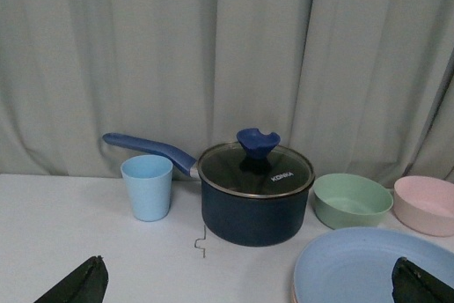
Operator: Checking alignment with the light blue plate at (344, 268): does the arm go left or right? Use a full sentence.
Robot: To reach the light blue plate at (344, 268), the hand has to go right.
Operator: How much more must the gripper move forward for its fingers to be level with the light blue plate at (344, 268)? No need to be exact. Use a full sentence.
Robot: In the pointing direction, the distance still to close between the jaws and the light blue plate at (344, 268) is 26 cm.
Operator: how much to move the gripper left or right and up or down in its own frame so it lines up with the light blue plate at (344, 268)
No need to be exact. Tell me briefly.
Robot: Move 16 cm to the right and 25 cm down.
